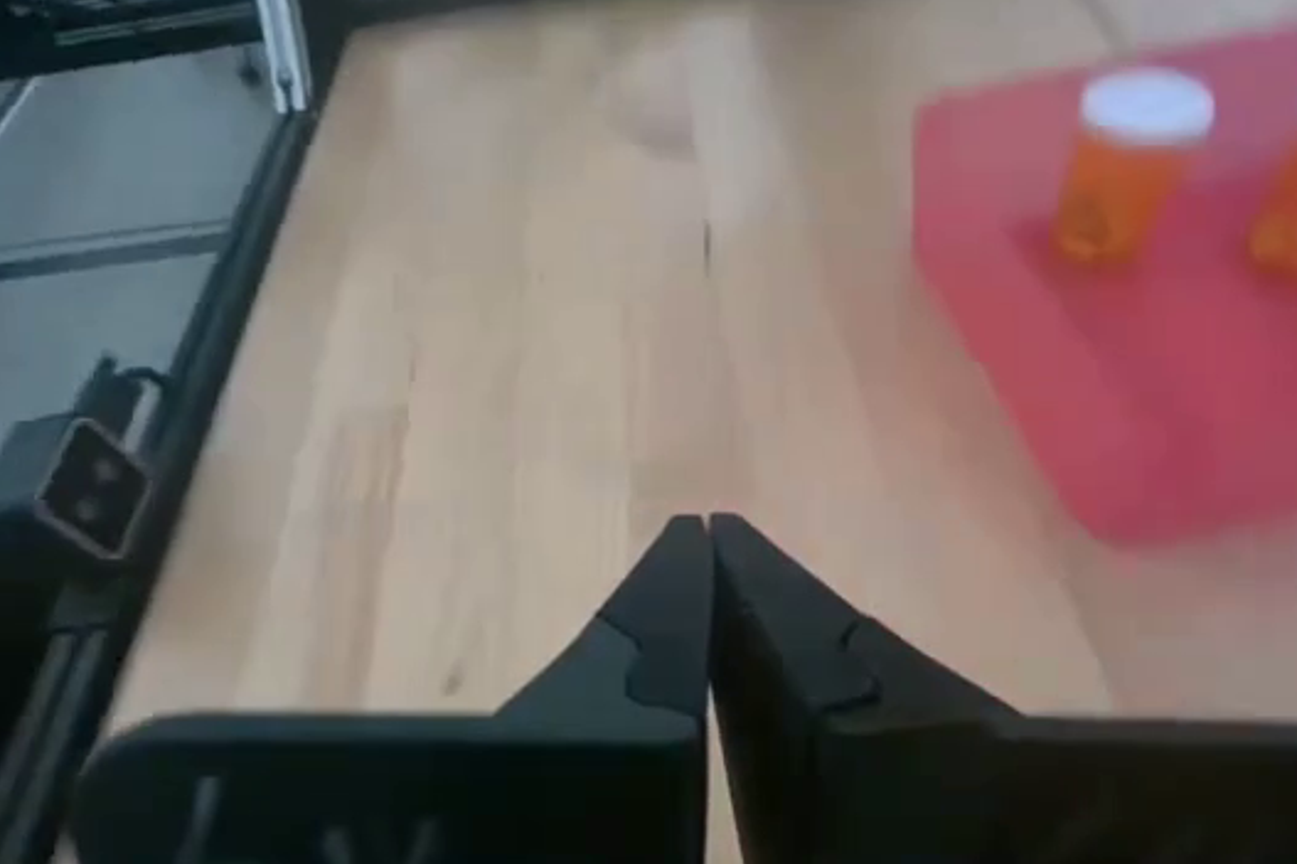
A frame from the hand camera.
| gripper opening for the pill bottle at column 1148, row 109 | 1.7 inches |
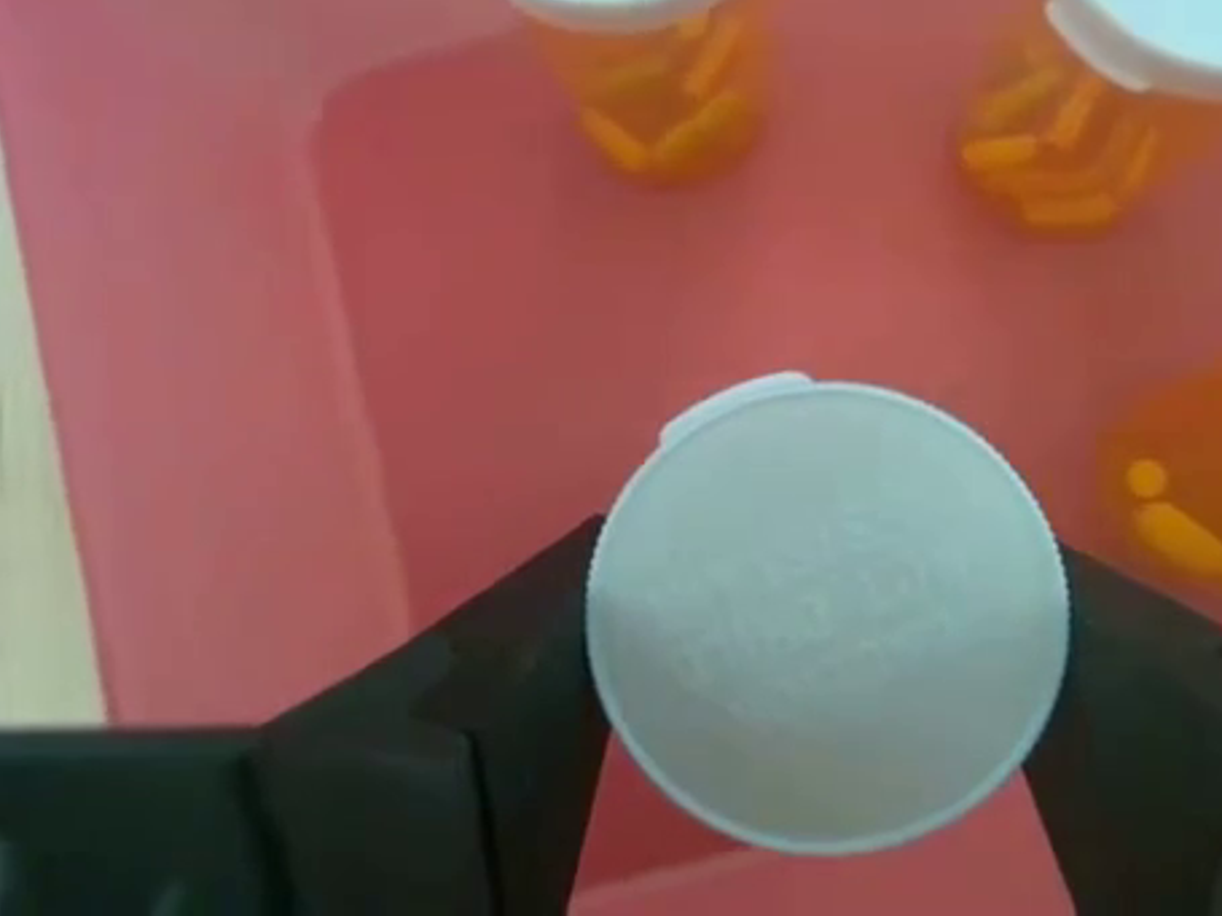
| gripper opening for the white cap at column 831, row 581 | 1.8 inches |
